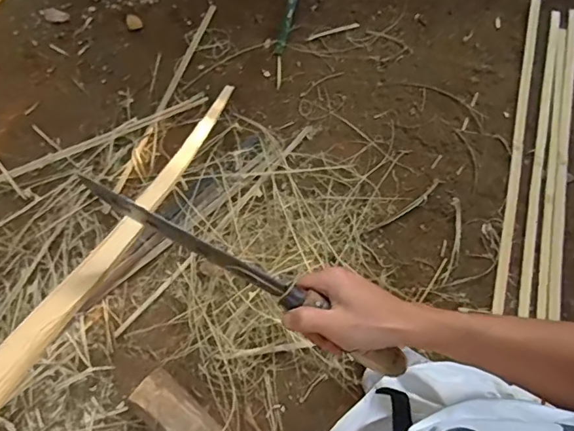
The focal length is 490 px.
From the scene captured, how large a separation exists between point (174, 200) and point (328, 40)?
823 millimetres

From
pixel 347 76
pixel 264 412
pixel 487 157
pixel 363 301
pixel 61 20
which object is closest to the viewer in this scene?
pixel 363 301

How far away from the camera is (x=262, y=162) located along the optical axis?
1668mm

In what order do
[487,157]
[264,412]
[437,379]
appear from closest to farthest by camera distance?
[437,379]
[264,412]
[487,157]

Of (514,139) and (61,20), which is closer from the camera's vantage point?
(514,139)

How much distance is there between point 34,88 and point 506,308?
5.894 ft

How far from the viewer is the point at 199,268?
1.56 metres

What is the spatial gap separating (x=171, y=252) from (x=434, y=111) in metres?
0.99

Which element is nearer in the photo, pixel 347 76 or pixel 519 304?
pixel 519 304

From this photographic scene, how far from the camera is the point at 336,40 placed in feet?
6.02

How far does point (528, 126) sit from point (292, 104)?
799 millimetres

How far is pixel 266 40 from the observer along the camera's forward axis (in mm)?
1851

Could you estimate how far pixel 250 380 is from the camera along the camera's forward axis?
1451mm

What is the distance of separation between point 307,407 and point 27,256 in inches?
40.22

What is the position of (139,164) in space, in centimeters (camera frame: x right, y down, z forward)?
(-50.1, -17.5, 172.3)

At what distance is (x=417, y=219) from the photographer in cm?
155.1

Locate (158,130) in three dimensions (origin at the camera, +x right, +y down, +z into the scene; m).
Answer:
(-0.445, -0.297, 1.752)

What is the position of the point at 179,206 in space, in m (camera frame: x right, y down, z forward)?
(-0.348, -0.031, 1.634)

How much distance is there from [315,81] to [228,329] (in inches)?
35.58

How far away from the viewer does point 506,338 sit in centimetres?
44.3

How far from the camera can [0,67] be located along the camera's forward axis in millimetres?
1916

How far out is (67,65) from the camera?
191.4 cm

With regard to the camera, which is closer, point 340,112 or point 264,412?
point 264,412
